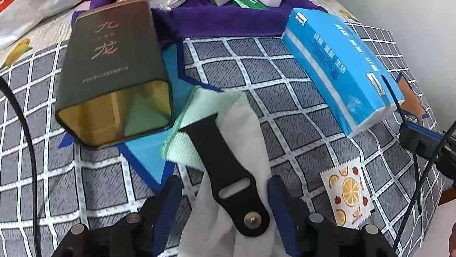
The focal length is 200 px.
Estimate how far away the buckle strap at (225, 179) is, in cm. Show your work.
Physical size ≈ 2.6 cm
Edge pixels: (210, 187), (246, 169)
Size in the image = √((246 - 210)² + (187 - 169)²) = 40 px
Distance from the camera = focal length × physical size / size in the image = 200 × 2.6 / 40 = 13.0 cm
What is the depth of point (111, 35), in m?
0.117
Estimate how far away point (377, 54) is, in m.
0.302
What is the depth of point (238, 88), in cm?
19.1
